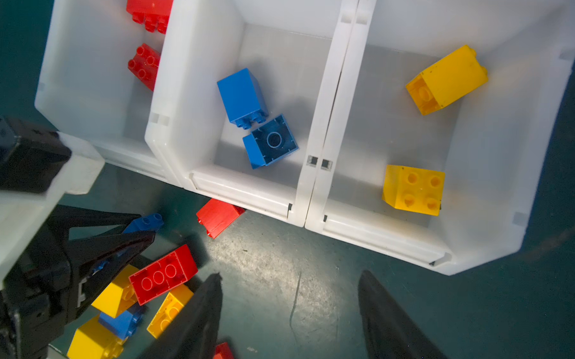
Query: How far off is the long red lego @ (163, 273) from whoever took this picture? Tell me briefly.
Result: Around 23.2 centimeters.
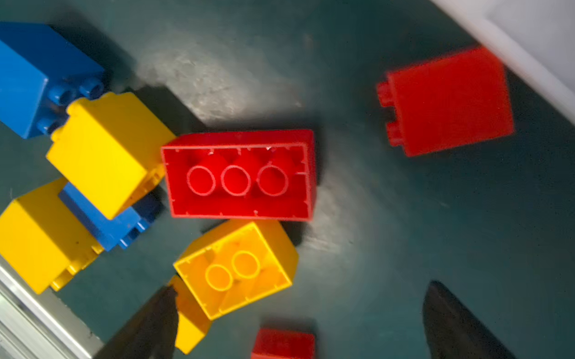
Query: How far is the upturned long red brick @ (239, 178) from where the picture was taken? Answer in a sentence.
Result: The depth is 13.6 centimeters.
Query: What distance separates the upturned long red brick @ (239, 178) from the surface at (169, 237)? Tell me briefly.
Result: Around 6.9 centimeters, point to point.
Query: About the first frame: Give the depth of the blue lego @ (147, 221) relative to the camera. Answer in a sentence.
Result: Its depth is about 22.6 centimeters.
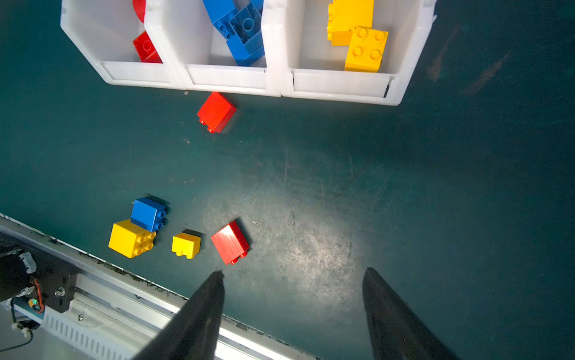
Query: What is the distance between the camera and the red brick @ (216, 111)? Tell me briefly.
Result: Somewhere near 25.0 centimeters.
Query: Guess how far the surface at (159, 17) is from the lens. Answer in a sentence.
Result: The depth is 19.2 centimeters.
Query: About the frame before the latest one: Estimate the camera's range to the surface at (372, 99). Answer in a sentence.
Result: It's 13.0 centimeters away.
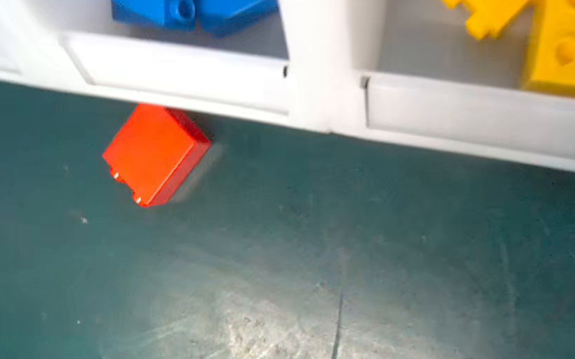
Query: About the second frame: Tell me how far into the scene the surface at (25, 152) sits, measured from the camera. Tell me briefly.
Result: About 17.9 centimeters.
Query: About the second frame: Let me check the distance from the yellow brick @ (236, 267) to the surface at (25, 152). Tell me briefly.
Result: Best guess: 14.0 centimeters.
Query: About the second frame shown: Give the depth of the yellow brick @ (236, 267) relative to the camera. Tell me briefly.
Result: Roughly 15.0 centimeters from the viewpoint.
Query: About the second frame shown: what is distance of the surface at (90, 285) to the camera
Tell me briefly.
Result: Depth: 20.5 centimeters.
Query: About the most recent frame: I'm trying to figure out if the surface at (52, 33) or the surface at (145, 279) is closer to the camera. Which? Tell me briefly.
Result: The surface at (52, 33).
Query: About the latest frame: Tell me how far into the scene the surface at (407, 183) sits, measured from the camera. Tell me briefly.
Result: Maybe 20.5 centimeters.
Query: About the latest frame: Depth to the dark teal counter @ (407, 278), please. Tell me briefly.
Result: Maybe 20.5 centimeters.
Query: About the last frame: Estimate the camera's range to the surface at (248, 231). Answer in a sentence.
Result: It's 23.2 centimeters away.
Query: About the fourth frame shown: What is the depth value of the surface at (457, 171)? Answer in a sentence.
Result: The depth is 19.8 centimeters.
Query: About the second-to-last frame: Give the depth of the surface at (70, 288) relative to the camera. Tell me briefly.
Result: 31.2 centimeters.
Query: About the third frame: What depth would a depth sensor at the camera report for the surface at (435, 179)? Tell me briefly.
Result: Estimated at 21.7 centimeters.
